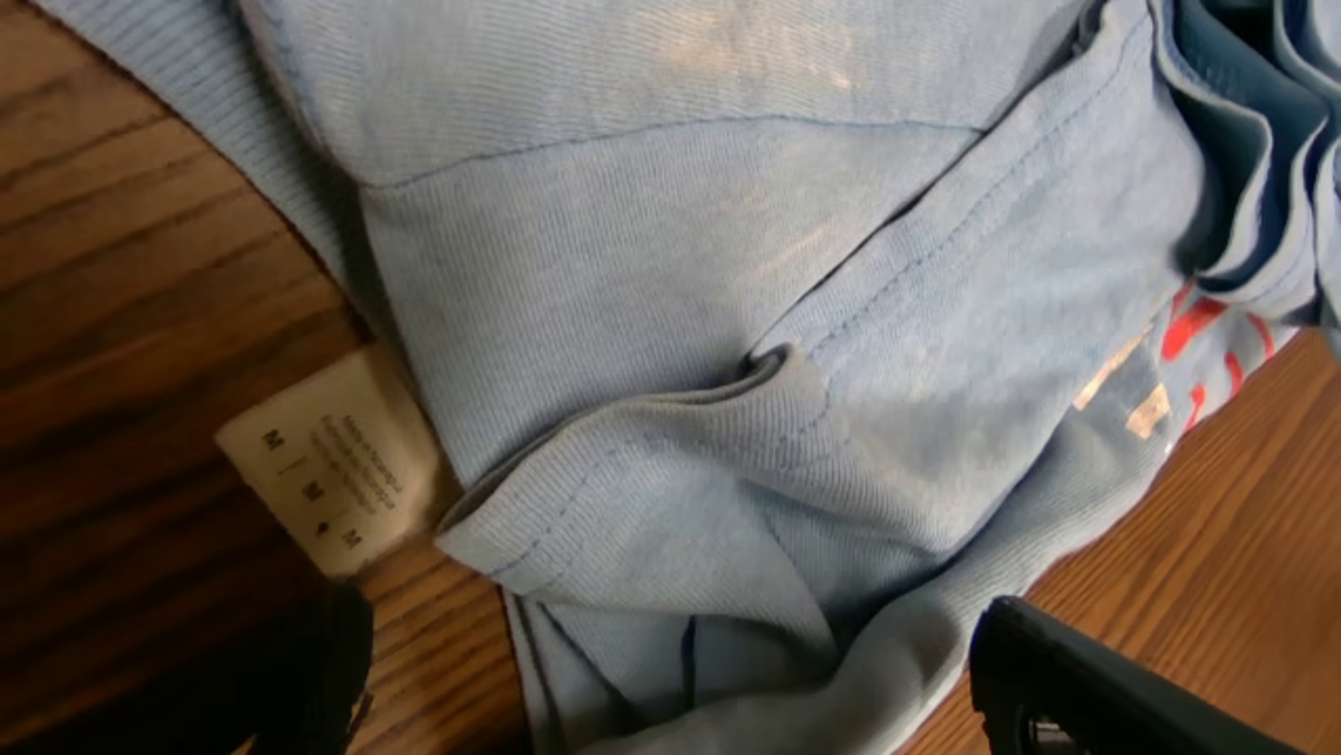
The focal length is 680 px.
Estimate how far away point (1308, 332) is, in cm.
23.6
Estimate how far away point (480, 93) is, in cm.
8.0
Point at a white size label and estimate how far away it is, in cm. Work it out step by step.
Position in the image: (338, 462)
Edge pixels: (293, 384), (393, 549)
Span in the image = √((393 - 293)² + (549 - 384)²) = 193 px
Actual span ≈ 2.7 cm
Depth = focal length · actual span / span in the image = 680 · 2.7 / 193 = 9.5 cm
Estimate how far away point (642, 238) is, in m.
0.095
